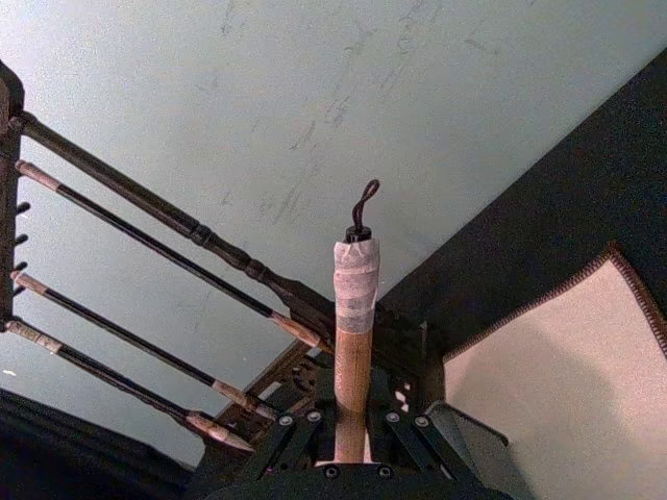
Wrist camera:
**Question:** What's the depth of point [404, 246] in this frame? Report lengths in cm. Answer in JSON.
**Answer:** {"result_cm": 45.0}

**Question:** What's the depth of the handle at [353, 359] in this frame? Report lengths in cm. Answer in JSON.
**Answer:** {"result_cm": 13.8}

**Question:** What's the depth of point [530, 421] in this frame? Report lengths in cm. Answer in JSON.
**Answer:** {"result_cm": 21.7}

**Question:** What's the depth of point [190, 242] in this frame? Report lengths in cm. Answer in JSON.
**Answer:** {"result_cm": 51.6}

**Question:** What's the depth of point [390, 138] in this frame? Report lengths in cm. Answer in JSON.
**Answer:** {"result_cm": 37.6}

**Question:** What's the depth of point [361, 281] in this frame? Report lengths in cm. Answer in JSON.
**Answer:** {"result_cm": 12.4}

